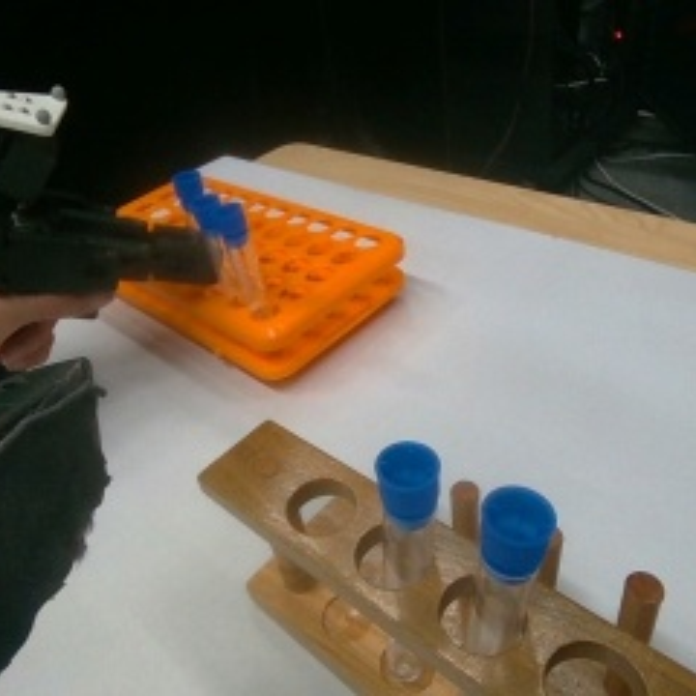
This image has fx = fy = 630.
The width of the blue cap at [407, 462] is 1.5 cm.
